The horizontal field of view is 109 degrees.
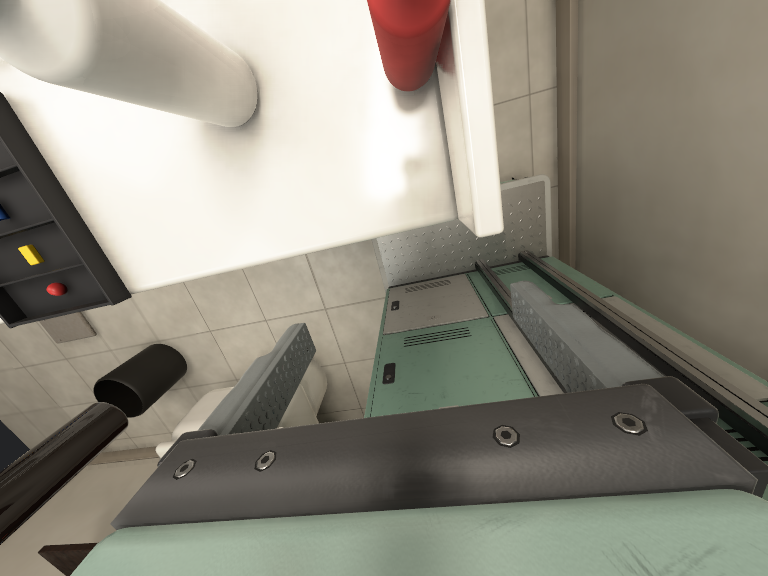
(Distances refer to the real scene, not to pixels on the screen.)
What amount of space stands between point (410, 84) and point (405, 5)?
0.227 ft

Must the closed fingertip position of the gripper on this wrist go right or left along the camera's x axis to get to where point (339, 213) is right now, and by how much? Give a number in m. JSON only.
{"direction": "left", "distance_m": 0.045}

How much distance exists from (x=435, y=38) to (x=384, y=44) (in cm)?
2.1

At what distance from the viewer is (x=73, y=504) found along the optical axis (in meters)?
1.47

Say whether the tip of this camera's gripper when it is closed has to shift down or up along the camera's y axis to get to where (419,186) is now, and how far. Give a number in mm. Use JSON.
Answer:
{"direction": "up", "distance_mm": 90}

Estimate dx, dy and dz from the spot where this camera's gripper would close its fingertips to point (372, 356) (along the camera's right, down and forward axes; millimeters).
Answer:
(-67, 311, 1175)

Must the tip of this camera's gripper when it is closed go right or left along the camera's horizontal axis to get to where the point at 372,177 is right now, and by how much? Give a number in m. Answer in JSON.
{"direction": "left", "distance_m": 0.020}

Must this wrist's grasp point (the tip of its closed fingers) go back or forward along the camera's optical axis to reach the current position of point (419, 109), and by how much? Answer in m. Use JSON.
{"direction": "forward", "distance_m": 0.028}

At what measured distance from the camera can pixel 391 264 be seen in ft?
3.19

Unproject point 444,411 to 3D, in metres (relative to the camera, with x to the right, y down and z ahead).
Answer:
(0.013, 0.027, 0.061)

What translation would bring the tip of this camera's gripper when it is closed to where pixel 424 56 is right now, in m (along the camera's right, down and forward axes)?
(0.007, -0.123, -0.026)

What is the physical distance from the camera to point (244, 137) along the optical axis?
0.19m

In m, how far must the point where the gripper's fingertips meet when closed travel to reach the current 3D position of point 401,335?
0.52

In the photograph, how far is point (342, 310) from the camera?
4.072 feet

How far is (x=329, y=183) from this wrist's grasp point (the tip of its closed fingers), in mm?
118

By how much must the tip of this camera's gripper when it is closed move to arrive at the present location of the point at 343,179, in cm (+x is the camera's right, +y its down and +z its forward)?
(-4.1, -9.6, 4.9)

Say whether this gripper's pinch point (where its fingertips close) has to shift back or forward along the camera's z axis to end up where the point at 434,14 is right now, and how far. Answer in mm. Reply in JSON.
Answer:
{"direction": "back", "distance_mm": 53}

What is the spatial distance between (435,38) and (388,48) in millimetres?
20

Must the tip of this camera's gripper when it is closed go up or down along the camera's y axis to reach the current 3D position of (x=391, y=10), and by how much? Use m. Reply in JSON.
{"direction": "up", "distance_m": 0.115}

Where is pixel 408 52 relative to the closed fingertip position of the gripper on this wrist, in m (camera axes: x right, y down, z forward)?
(-0.001, -0.117, -0.034)
